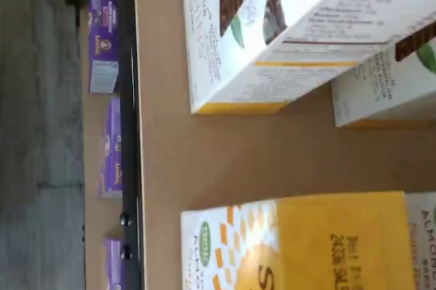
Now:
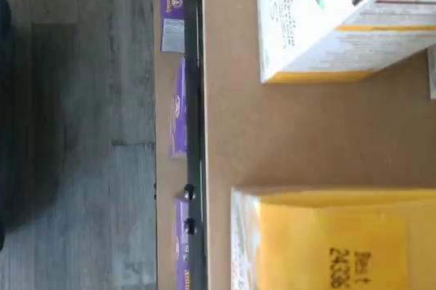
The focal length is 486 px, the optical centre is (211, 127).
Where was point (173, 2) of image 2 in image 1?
[102, 44]
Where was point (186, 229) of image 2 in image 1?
[121, 257]
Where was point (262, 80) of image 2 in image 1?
[193, 111]
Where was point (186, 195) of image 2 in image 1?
[122, 221]
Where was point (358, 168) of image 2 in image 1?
[278, 188]
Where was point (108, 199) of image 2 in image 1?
[33, 244]
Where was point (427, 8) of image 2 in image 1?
[324, 47]
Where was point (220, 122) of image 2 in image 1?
[155, 150]
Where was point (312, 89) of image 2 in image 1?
[236, 119]
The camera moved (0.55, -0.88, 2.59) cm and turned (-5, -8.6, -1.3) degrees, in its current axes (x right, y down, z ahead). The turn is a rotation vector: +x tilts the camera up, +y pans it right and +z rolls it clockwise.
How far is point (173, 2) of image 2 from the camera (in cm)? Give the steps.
In image 1: (102, 44)
Lens distortion: small
Without the rotation = (102, 44) rotated by (5, 8.6, 1.3) degrees = (178, 0)
Shift in x = 178 - 173 = 5 px, too small to triangulate
Depth by eye ≈ 72.1 cm
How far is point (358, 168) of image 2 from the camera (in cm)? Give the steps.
In image 1: (278, 188)
Lens distortion: small
Without the rotation = (278, 188) rotated by (5, 8.6, 1.3) degrees = (353, 149)
Shift in y = 149 - 168 = -19 px
Pixels from centre = 149 - 127 = 22 px
Depth = (focal length * move down - pixels from centre * move ahead) / shift = (486 * (-0.88) - 22 * 2.59) / (-19) = (-427.68 - 56.98) / (-19) = -484.66 / (-19) = 25.5 cm
